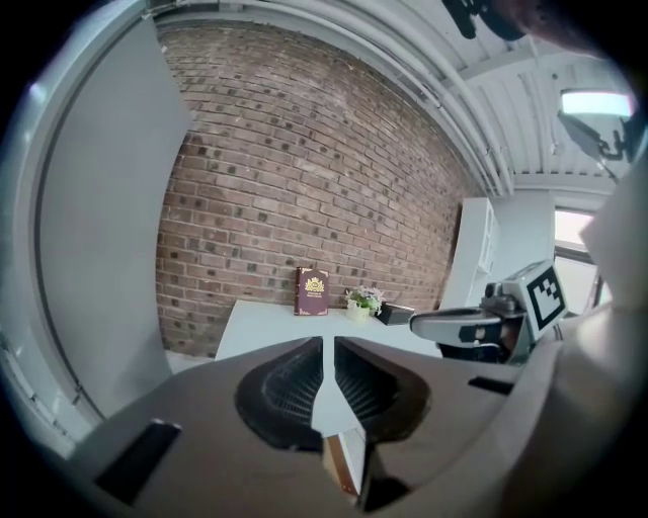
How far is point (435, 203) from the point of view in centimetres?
110.5

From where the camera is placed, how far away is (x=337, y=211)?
0.79 meters

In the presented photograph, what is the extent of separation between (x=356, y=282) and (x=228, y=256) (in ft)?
2.35

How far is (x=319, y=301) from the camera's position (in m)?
0.72

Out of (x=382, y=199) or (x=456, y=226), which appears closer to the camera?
(x=382, y=199)

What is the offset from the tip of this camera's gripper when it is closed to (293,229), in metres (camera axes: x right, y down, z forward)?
(-0.161, -0.197, 0.608)

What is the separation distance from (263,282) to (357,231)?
1.895 ft

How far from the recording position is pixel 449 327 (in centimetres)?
13.5

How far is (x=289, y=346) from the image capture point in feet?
0.27

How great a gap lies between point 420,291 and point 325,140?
1.35 metres

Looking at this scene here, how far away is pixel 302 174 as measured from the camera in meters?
0.68

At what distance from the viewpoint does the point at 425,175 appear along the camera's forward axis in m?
1.01

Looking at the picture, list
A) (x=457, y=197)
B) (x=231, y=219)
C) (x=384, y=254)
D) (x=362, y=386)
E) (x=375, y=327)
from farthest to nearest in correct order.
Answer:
(x=457, y=197) > (x=384, y=254) > (x=375, y=327) > (x=231, y=219) > (x=362, y=386)

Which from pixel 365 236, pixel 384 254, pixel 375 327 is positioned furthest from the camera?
pixel 384 254

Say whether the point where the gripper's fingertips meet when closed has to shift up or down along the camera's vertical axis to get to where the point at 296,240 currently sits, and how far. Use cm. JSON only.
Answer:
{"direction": "up", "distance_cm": 14.4}

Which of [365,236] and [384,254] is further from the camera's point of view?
[384,254]

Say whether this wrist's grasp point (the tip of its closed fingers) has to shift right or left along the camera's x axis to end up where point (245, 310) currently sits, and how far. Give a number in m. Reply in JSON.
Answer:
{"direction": "left", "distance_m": 0.353}

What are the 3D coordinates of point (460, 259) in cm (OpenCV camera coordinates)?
(131.1, 0.6, 119.9)

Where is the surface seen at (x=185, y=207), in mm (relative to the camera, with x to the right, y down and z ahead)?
(-610, -224, 515)

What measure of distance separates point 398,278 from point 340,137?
1.00 m

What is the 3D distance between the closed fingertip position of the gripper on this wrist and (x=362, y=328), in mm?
684

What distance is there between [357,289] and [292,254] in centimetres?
39.9

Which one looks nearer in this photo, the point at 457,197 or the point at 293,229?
the point at 293,229

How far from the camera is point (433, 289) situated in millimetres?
1296

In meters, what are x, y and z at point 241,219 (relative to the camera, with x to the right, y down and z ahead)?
(-0.372, -0.178, 0.622)

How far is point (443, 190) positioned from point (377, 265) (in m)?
1.03

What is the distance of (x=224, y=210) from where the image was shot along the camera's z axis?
0.59 m
